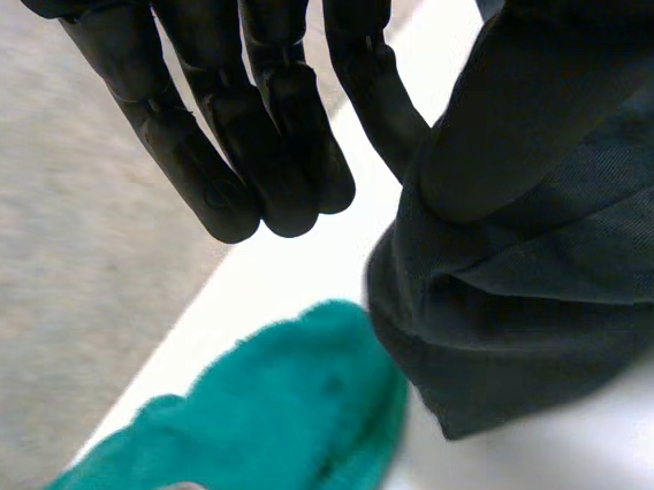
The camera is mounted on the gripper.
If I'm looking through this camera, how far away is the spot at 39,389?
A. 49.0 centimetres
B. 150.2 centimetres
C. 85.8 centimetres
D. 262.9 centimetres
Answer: A
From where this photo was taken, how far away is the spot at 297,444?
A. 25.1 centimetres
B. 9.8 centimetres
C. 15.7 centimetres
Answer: A
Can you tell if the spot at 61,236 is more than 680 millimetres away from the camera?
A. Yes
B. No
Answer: B
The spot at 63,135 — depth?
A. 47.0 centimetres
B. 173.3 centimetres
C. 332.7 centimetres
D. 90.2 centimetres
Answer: A
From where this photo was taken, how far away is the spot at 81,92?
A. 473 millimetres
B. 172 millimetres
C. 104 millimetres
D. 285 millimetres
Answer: A
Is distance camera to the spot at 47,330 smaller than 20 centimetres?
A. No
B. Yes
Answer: A
